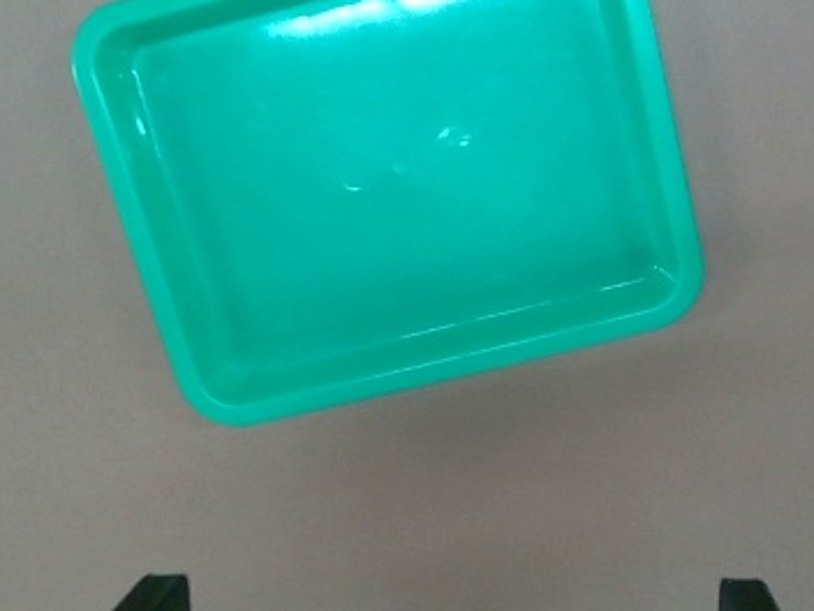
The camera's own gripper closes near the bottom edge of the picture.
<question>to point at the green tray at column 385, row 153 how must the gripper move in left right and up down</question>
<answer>Needs 0.070 meters left and 0.093 meters up to point at the green tray at column 385, row 153.</answer>
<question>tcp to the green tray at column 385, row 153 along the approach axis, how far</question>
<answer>Around 0.399 meters forward.</answer>
